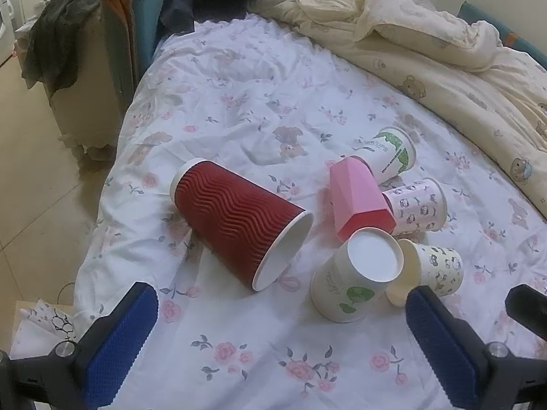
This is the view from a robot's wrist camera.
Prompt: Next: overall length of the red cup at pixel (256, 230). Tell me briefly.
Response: Around 5.5 in, longest side.

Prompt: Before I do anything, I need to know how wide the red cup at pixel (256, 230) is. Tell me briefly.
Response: Maybe 2.8 in.

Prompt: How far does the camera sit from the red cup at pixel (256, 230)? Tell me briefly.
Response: It's 9.1 in away.

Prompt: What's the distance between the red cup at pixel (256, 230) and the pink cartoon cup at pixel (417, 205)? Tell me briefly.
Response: Somewhere around 7.6 in.

